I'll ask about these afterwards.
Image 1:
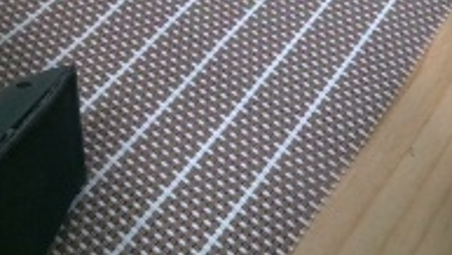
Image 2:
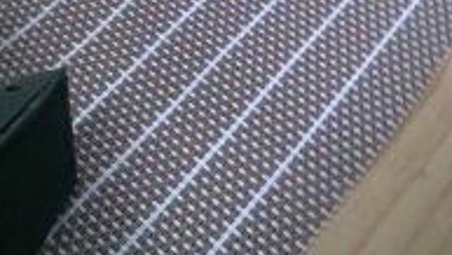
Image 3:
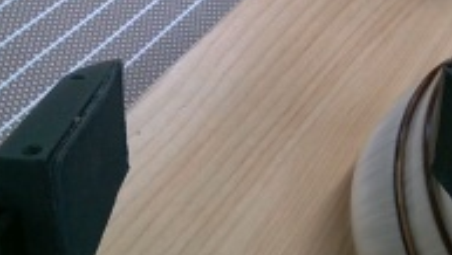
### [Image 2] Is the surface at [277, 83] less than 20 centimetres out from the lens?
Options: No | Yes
Yes

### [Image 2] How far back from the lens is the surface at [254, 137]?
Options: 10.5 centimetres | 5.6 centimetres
10.5 centimetres

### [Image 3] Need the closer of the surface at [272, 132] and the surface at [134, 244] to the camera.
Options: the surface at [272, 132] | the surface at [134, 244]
the surface at [134, 244]

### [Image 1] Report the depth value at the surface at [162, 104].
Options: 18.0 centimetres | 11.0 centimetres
11.0 centimetres

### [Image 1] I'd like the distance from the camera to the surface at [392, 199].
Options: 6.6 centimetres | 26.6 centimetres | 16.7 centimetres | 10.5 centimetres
10.5 centimetres

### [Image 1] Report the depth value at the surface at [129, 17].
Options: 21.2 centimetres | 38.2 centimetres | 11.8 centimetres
11.8 centimetres

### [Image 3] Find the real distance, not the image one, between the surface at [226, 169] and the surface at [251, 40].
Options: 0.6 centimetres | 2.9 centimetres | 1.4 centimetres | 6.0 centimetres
6.0 centimetres

